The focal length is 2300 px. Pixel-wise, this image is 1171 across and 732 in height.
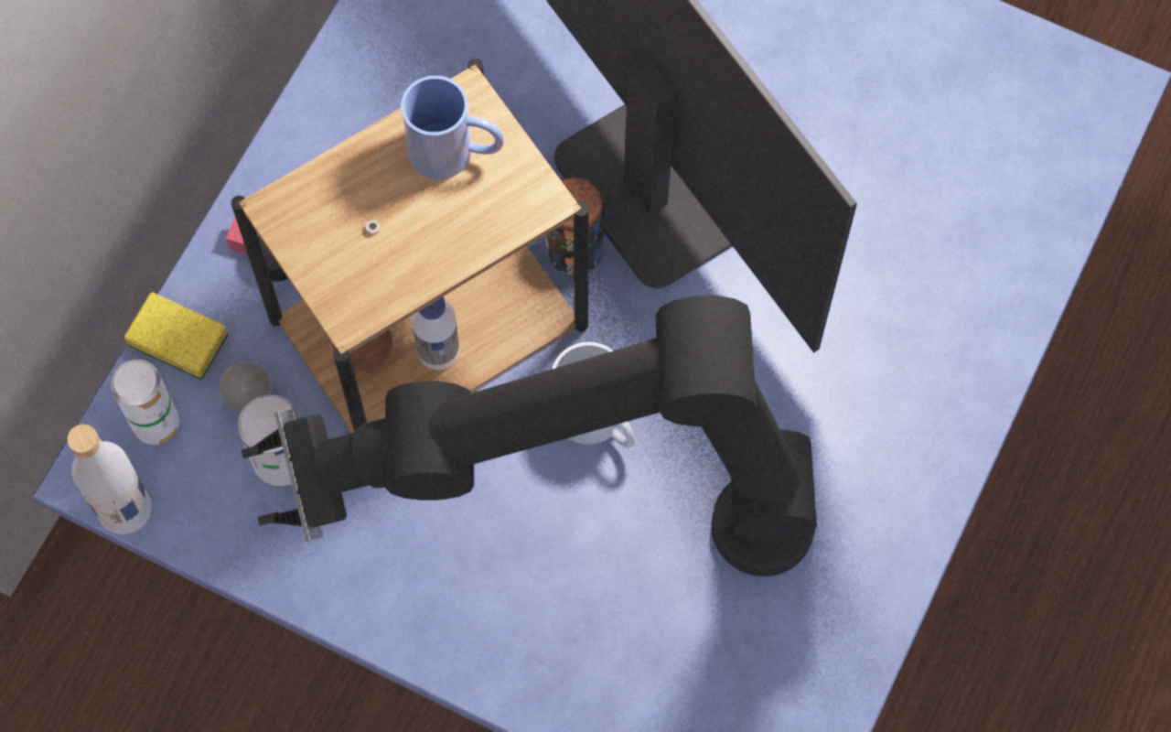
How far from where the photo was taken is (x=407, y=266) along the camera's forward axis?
7.594ft

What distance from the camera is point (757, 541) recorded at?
2480 mm

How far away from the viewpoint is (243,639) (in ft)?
10.622

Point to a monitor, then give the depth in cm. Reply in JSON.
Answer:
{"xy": [703, 159], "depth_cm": 246.8}

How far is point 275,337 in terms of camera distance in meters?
2.622

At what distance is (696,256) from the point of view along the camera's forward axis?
264.9 cm

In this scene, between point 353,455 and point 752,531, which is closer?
point 353,455

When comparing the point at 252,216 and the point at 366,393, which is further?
the point at 366,393

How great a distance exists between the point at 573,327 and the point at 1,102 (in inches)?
27.06

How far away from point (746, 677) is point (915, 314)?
0.472 meters

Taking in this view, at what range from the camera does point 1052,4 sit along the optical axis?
3614 millimetres

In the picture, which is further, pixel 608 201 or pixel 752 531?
pixel 608 201

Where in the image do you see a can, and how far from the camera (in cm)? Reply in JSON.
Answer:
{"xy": [145, 402], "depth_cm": 245.3}

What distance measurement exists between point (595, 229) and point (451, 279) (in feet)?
0.948

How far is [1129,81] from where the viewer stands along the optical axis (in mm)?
2744

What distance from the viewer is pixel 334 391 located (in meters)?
2.587

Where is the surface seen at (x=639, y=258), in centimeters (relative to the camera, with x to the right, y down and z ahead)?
(6.3, -12.4, 264.8)

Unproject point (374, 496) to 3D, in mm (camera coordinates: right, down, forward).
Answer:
(-234, 145, 2553)

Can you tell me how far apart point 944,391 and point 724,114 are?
0.473 meters
